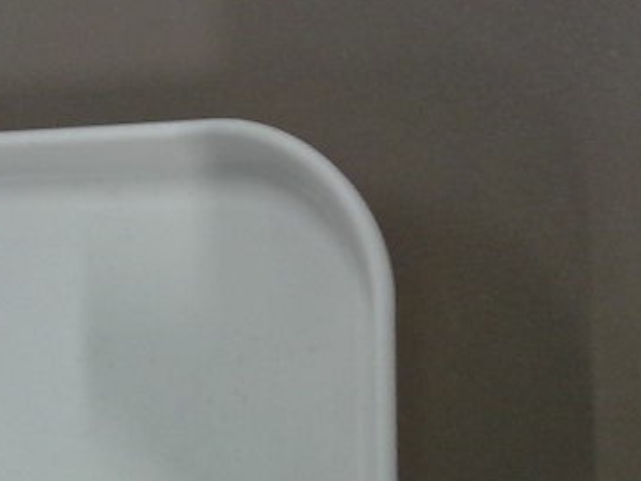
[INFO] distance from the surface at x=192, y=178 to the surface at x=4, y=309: 5.7 cm
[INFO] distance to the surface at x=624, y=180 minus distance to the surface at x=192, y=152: -2.4 cm
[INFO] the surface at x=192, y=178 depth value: 18.3 cm
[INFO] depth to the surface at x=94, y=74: 19.7 cm
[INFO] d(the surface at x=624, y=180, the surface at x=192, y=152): 9.0 cm
